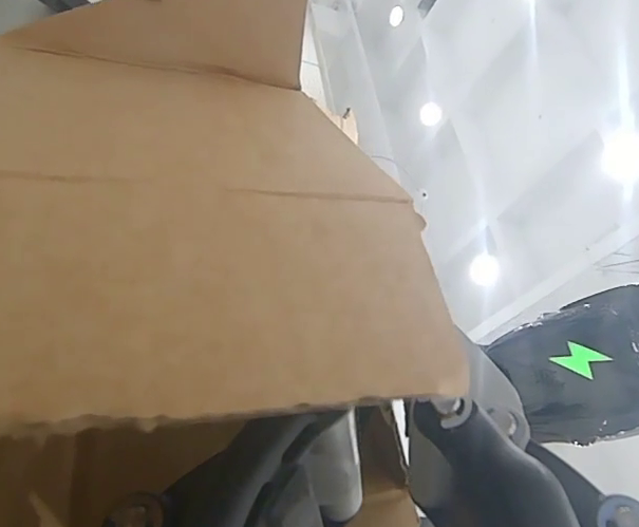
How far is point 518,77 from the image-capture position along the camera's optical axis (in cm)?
486.0

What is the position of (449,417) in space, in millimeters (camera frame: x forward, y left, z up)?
(86, -22, -27)

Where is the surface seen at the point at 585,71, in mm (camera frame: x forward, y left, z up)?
(4407, -2456, 1793)

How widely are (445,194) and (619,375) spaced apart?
5.248 metres

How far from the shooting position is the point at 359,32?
636.8 cm

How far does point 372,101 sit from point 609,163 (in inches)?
115.75

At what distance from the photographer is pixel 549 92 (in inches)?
182.53

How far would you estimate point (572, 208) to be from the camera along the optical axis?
4.569 meters

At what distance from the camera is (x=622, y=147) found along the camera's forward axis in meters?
4.223

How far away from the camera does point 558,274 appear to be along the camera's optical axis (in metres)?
4.648

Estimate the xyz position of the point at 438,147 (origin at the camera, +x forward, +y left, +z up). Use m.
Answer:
(5.635, -1.346, 1.317)

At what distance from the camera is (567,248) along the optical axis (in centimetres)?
460.8

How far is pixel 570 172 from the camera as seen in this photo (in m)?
4.560

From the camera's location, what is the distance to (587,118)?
14.485ft
